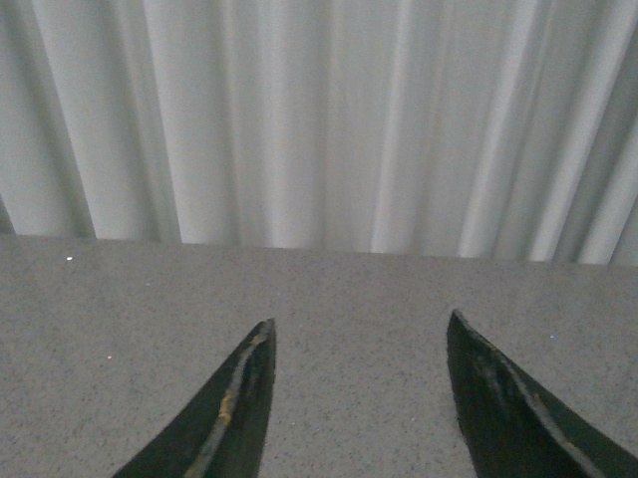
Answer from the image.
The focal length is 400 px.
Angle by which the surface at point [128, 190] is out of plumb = 3°
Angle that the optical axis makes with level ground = 27°
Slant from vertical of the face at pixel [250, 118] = 2°
